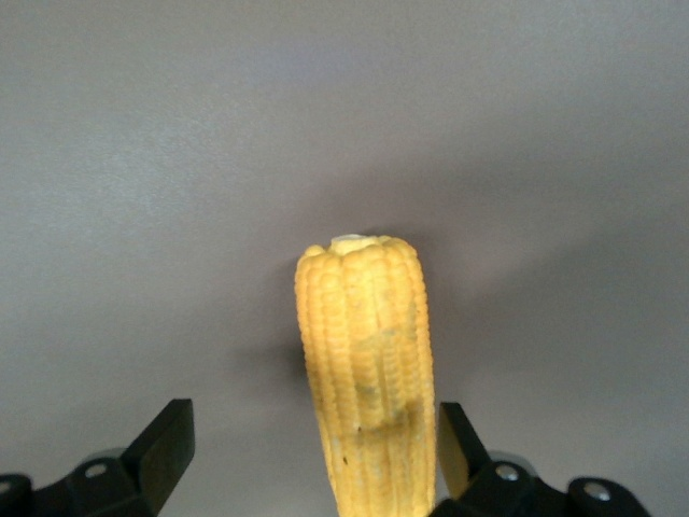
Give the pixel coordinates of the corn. (368, 366)
